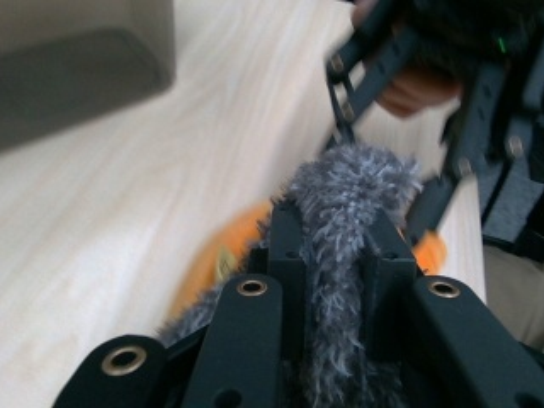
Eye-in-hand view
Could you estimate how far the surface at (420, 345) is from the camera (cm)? approximately 6.8 cm
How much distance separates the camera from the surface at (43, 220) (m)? approximately 0.249 m
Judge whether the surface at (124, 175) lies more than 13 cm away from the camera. yes
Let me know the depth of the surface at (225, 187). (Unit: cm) approximately 27.6 cm
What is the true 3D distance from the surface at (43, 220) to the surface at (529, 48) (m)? approximately 0.286 m
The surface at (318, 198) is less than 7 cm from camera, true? no
